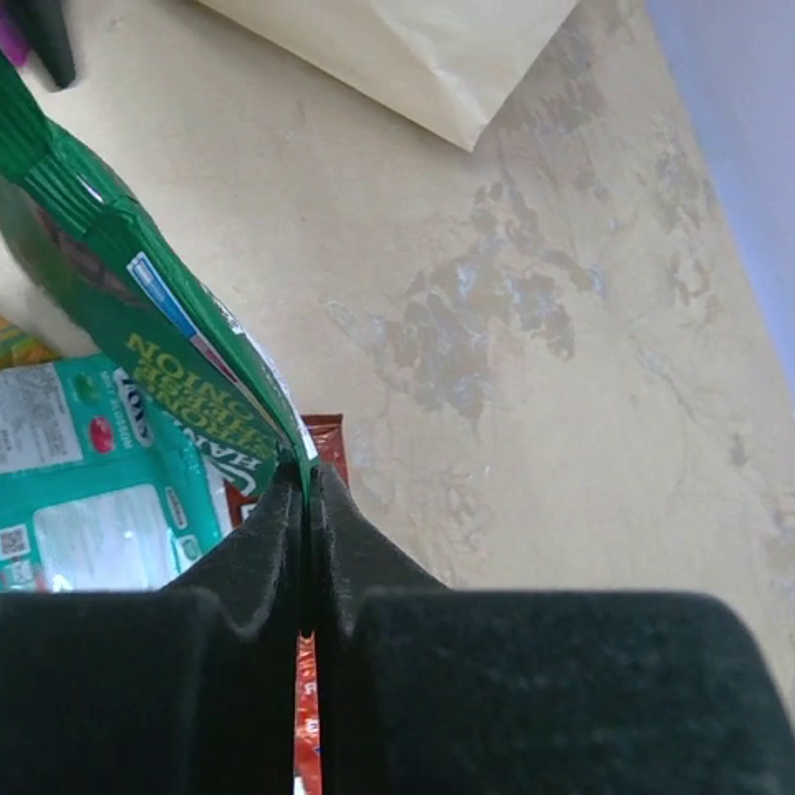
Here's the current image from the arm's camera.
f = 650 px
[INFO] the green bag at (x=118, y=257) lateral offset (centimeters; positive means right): -3.5
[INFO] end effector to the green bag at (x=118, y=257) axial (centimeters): 1.7
